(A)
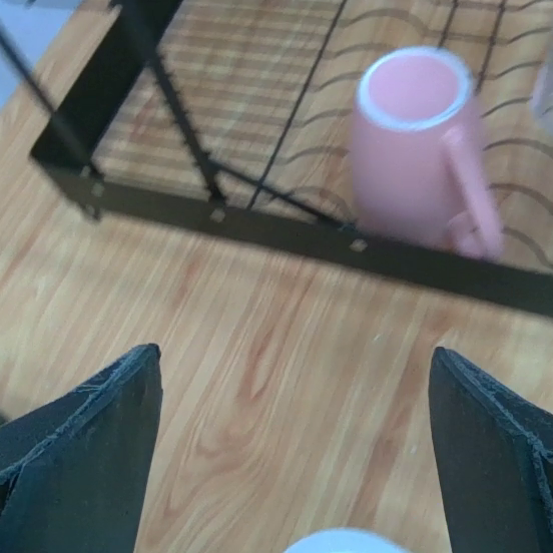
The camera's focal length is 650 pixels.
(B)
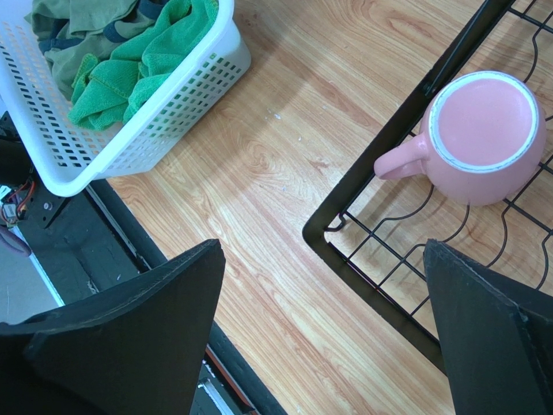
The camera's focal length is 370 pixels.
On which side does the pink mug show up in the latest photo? right
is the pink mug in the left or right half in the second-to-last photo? right
